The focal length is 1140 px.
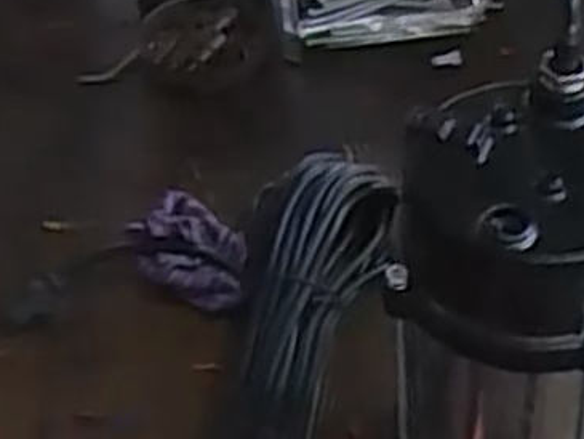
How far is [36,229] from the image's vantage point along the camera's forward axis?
882mm

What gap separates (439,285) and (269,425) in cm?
22.4

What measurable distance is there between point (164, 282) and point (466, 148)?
1.234ft

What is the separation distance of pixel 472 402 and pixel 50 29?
1.926 feet

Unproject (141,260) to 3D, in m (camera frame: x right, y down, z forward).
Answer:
(-0.106, 0.028, 0.820)

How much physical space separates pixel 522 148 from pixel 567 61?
0.04m

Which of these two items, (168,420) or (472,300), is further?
(168,420)

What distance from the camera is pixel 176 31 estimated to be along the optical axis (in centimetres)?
101.6

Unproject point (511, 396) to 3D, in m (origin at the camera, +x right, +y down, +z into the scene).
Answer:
(0.124, 0.099, 0.641)

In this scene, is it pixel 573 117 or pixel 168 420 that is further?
pixel 168 420

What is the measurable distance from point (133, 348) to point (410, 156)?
354 mm

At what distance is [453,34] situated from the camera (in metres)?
0.99

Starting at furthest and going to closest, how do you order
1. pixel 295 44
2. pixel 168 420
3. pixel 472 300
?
pixel 295 44, pixel 168 420, pixel 472 300

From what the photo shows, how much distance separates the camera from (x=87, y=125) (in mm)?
990

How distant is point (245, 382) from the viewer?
708 millimetres

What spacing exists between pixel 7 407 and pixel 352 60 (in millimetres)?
424

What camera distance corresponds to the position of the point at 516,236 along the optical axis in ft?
1.49

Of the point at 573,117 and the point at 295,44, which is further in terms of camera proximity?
the point at 295,44

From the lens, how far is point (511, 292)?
47.5cm

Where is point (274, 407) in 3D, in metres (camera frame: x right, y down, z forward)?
(-0.009, 0.112, 0.692)

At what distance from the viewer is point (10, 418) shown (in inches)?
30.30

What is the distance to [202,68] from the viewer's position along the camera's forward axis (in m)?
0.96

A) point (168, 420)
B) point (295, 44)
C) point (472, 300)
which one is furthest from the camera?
point (295, 44)
